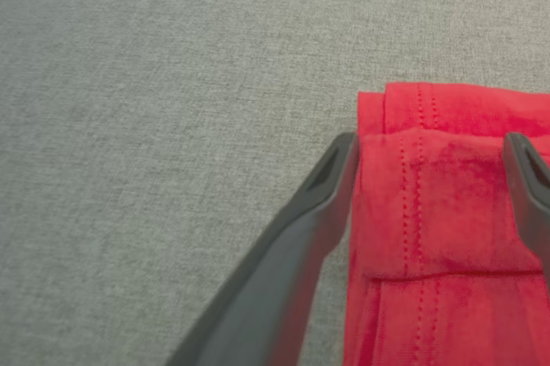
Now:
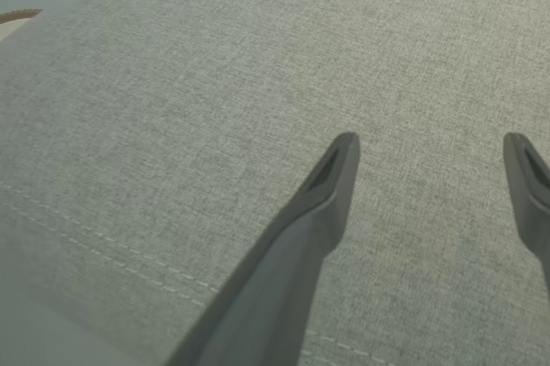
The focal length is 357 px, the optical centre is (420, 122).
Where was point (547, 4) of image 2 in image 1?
[332, 40]
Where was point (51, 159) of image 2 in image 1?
out of view
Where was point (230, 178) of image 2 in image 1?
out of view
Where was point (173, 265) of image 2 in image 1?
out of view
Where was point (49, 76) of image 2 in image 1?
out of view
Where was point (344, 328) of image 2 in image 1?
out of view
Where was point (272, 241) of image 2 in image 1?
on the gripper
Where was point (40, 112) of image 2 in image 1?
out of view
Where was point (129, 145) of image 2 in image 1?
out of view
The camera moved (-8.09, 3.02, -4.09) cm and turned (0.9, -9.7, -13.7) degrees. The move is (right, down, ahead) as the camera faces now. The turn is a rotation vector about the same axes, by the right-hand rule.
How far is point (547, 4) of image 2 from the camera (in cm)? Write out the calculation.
Match in image 1: (332, 40)
Lens distortion: small
Without the rotation = (332, 40) rotated by (-0.9, 9.7, 13.7) degrees = (414, 37)
Disparity in x = 414 − 547 = -133 px
Pixels from centre = 414 − 420 = -6 px
Depth = (focal length × move right − pixels from centre × move ahead) ÷ disparity = (357 × (-8.09) − (-6) × (-4.09)) ÷ (-133) = (-2888.13 − 24.54) ÷ (-133) = -2912.67 ÷ (-133) = 21.9 cm
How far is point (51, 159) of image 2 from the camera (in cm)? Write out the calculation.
Match in image 1: out of view, so can't triangulate
Depth ≈ 15.1 cm
